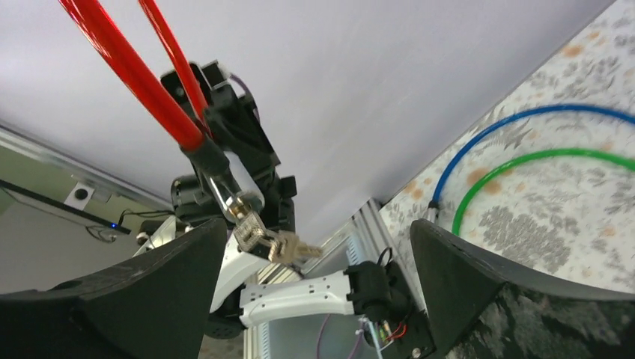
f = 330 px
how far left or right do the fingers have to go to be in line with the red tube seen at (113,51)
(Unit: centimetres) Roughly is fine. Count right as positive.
-9
